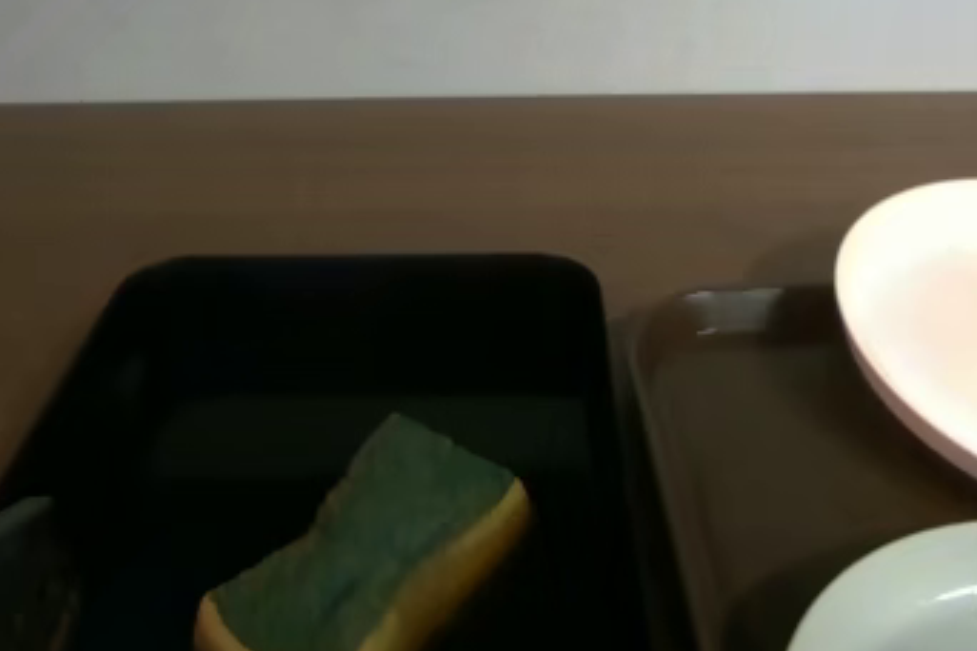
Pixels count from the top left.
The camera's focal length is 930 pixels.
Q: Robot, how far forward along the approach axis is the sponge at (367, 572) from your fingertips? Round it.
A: 12 cm forward.
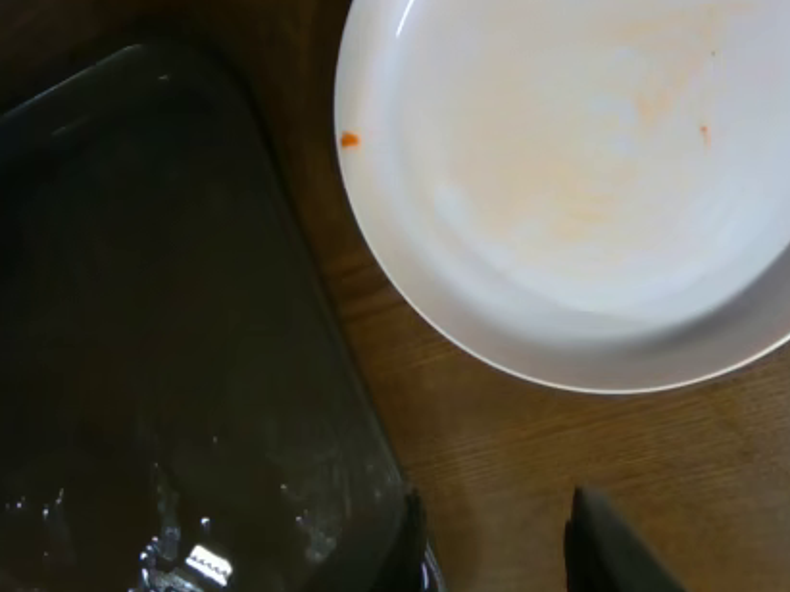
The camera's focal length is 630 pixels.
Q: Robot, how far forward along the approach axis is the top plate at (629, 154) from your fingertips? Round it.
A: 15 cm forward.
